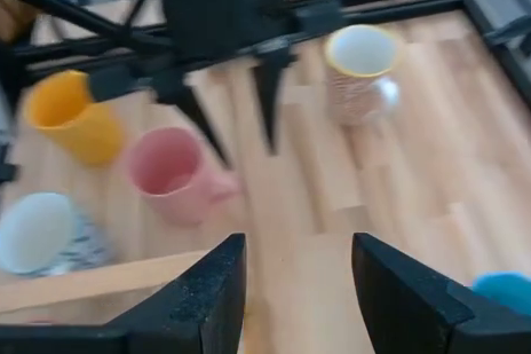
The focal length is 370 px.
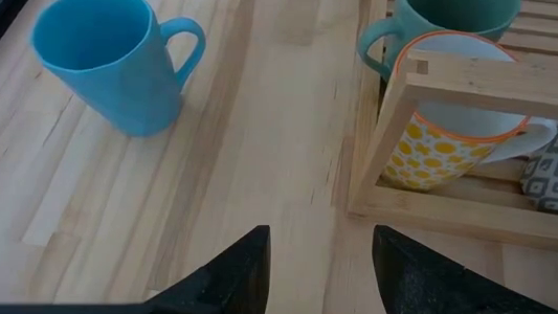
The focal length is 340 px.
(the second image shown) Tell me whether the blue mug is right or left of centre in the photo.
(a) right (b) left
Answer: b
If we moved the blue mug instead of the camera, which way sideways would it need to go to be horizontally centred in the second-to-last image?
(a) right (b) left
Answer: b
